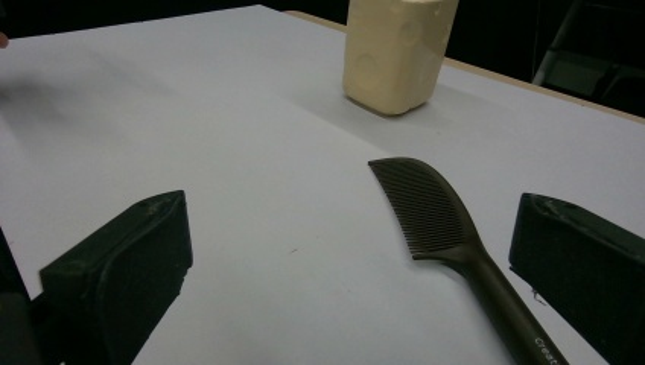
Tell me the distance between the camera and the comb near [434, 206]. Answer in millimetres.
232 millimeters
Which of the surface at [557, 280] and the cup near [396, 52] is the camera farther from?
The cup near [396, 52]
Q: distance between the cup near [396, 52] and the comb near [434, 206], in millimetres?
146 millimeters
Is the surface at [75, 44] set back farther from the camera than the surface at [162, 128]? Return a boolean.
True
Tell me the distance between the surface at [571, 171] and the surface at [557, 280]. Answer in millimetres.
268 millimeters
